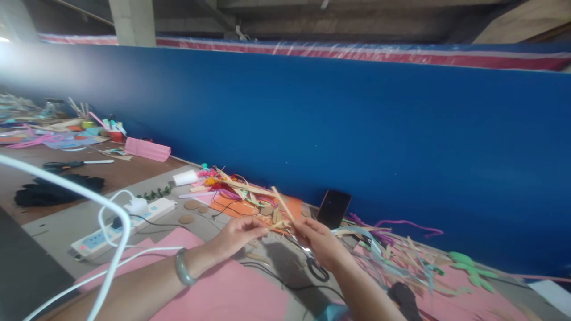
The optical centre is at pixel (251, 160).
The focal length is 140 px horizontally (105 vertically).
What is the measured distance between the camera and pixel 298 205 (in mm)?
545

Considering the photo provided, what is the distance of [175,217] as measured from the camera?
0.399 m

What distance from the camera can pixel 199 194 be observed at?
1.677 feet

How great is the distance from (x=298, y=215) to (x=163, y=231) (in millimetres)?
408

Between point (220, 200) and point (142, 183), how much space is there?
0.946 feet

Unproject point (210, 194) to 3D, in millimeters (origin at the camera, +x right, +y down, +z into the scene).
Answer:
(-150, 166, 520)

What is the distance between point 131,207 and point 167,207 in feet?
0.288

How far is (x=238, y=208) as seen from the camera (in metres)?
0.481

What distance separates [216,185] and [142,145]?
1.596 feet

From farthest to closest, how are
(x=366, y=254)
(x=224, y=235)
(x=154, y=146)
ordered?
(x=154, y=146) > (x=366, y=254) > (x=224, y=235)

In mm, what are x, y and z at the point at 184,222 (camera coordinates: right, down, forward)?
(-181, 226, 386)

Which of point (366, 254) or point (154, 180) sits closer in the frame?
point (366, 254)

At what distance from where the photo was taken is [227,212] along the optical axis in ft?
1.486

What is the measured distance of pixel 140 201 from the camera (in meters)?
0.350

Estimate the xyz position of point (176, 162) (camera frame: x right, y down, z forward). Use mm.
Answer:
(-385, 15, 734)

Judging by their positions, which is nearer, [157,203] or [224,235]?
[224,235]

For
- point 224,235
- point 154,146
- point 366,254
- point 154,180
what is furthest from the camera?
point 154,146

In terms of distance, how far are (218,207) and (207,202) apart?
0.046m

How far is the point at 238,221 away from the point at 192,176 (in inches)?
13.14

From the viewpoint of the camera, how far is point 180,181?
53.2 centimetres

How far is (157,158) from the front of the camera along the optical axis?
0.713m

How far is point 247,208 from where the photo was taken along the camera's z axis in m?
0.484
